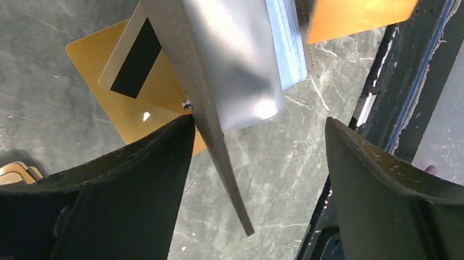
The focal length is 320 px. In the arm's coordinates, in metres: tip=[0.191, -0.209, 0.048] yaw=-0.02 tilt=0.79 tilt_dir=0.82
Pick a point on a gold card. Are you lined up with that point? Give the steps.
Gold card: at (361, 3)
Spot straight below the gripper: (246, 115)
Error right in the image: about 0.074 m
Error up in the image: about 0.052 m
Image right, in the arm's axes = (cos(yaw), sin(yaw)) = (cos(-0.02), sin(-0.02)) = (1.000, -0.020)
Image up, in the arm's axes = (-sin(yaw), cos(yaw)) = (0.020, 1.000)
Move = error right * image right + error up * image up = 0.074 * (1.000, -0.020) + 0.052 * (0.020, 1.000) = (0.075, 0.051) m
Goal = tip + move = (0.191, -0.209) + (0.075, 0.051) = (0.266, -0.158) m
Distance to move = sqrt(0.075^2 + 0.051^2) = 0.091 m
Lined up (within 0.02 m)? 0.091 >= 0.02, so no
